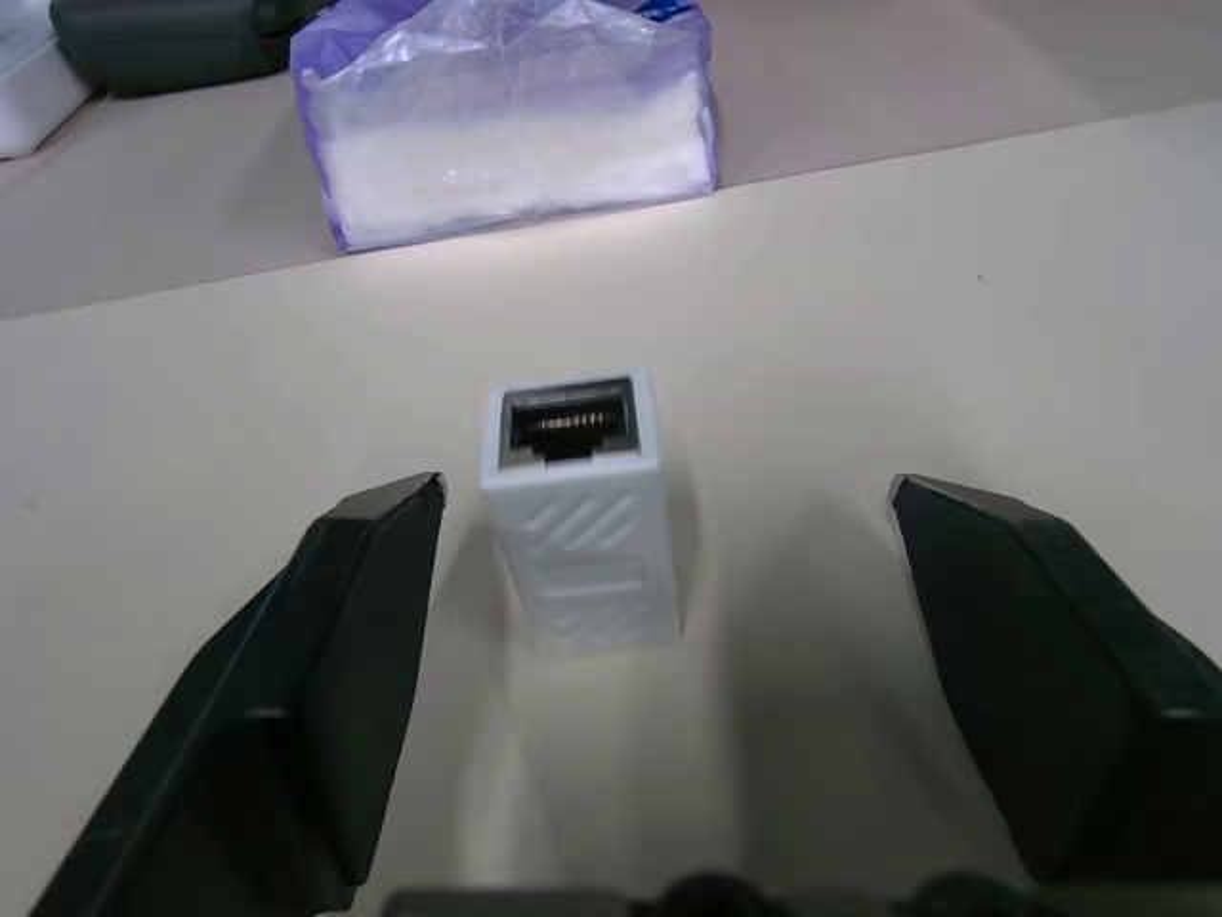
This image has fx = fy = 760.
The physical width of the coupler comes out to 2.0 centimeters.
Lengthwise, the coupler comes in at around 3.5 centimeters.
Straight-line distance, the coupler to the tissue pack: 10.3 centimeters.
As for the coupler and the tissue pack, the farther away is the tissue pack.
